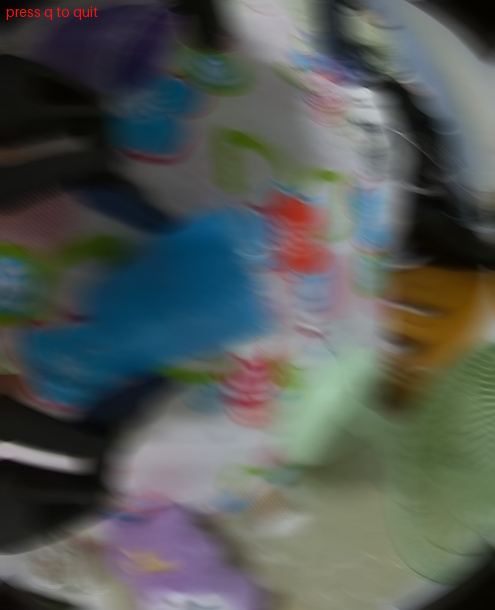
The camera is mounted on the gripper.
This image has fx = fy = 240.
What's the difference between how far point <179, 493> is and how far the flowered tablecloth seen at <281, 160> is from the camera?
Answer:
around 3.1 centimeters
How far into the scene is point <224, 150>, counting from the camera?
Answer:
around 13.3 centimeters
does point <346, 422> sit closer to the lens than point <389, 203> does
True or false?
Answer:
true
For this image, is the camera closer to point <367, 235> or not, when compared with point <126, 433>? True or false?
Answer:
false
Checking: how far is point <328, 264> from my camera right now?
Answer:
around 19.3 centimeters
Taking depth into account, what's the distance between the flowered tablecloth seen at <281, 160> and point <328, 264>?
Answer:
around 9.6 centimeters
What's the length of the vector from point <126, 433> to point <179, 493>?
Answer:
around 19.0 centimeters
